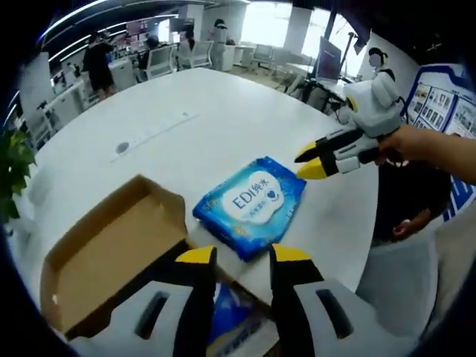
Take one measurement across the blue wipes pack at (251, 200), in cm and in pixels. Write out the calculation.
Physical size ≈ 12.0 cm
Endpoints: (229, 178), (284, 233)
Size in pixels = √((284 − 229)² + (233 − 178)²) = 78 px
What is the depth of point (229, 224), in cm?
20.1
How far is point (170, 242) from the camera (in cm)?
13.2
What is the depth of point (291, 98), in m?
0.64
